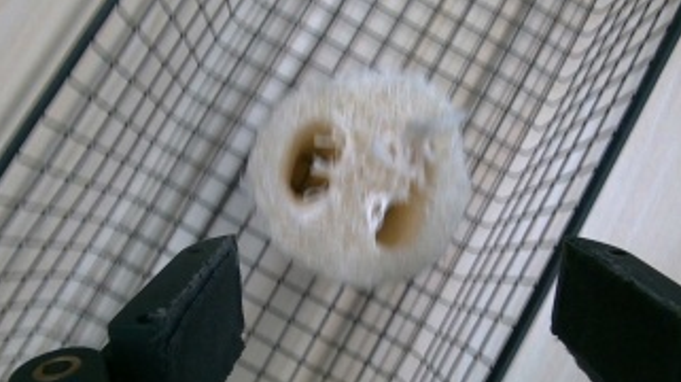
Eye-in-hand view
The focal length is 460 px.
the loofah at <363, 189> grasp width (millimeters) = 57
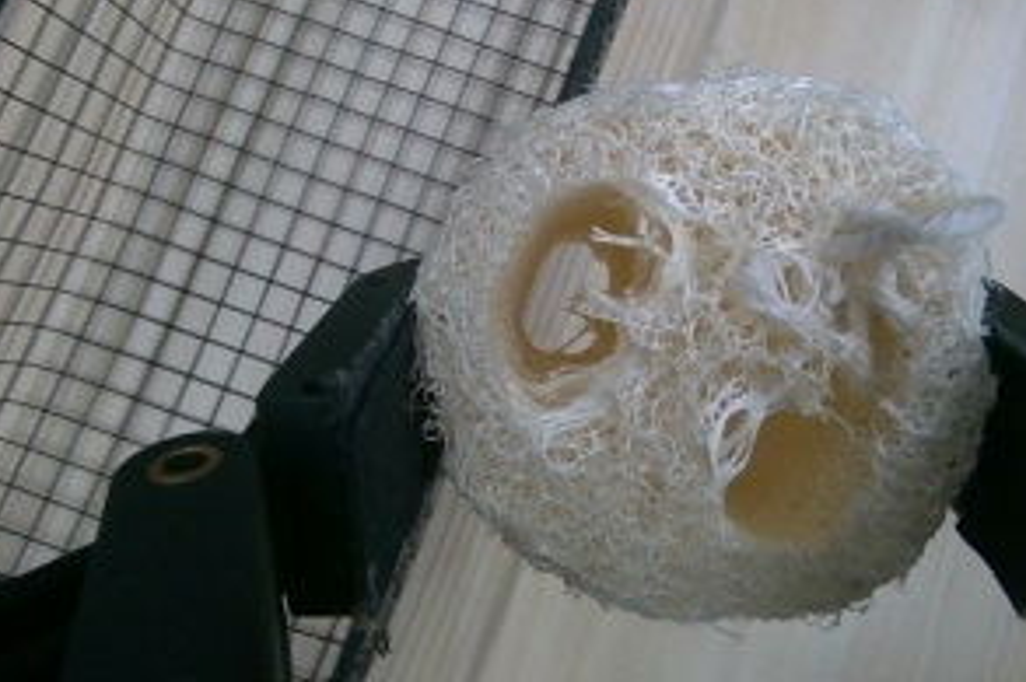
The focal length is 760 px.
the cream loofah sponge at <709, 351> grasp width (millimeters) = 59
